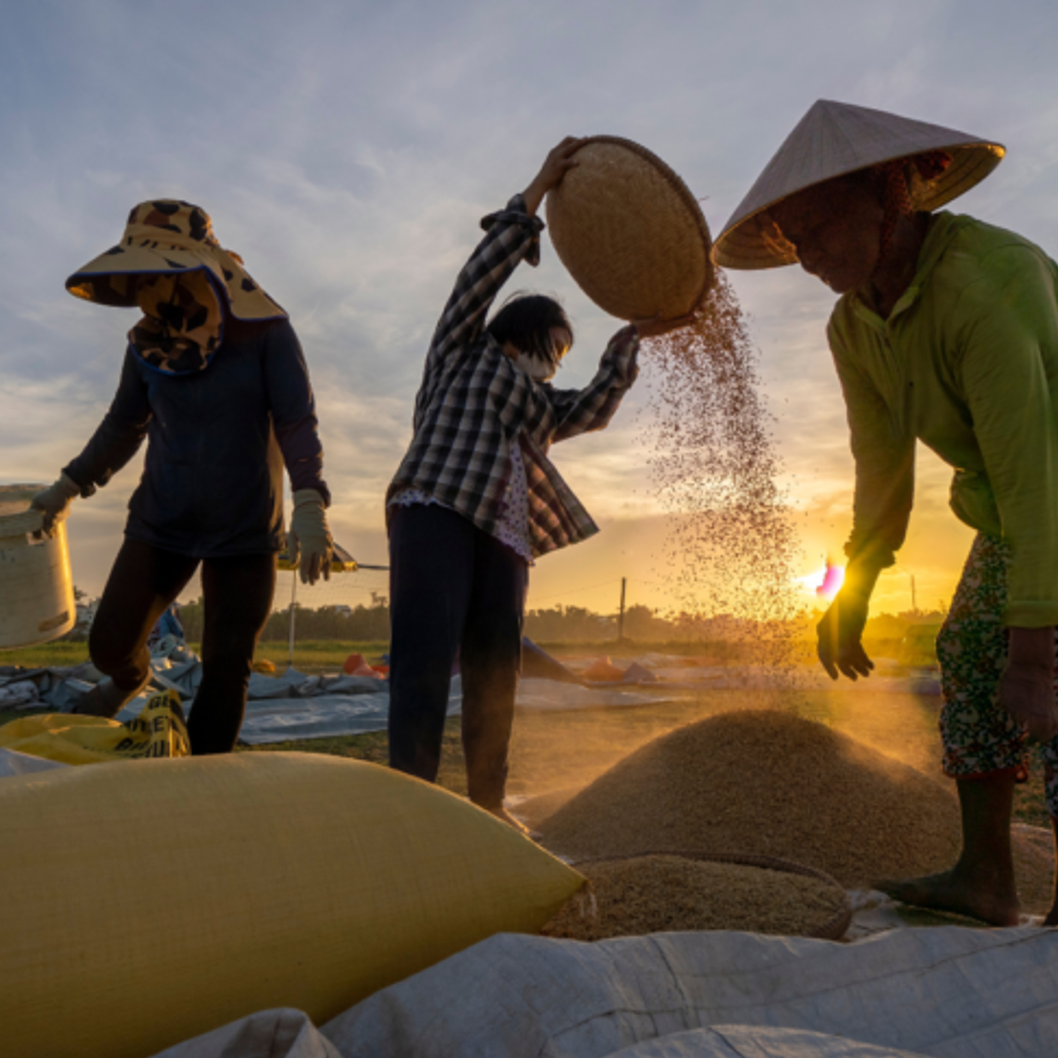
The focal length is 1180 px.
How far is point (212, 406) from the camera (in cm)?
220.6
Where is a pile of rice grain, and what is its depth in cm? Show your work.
Pixel: (776, 804)
Edges: (584, 786), (1052, 856)
Span in the image = sqrt((1052 - 584)^2 + (856 - 786)^2) = 473 px
Real span ≈ 96.0 cm
Distance = focal length * real span / span in the image = 1180 * 96.0 / 473 = 239.5 cm
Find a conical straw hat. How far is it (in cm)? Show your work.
Pixel: (841, 157)
Edges: (715, 244), (998, 144)
Span in the image = sqrt((998 - 715)^2 + (244 - 144)^2) = 300 px
Real span ≈ 40.3 cm
Distance = focal length * real span / span in the image = 1180 * 40.3 / 300 = 158.5 cm
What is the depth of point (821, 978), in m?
1.135
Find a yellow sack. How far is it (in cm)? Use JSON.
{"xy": [27, 926], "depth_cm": 101.3}
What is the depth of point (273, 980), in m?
1.099
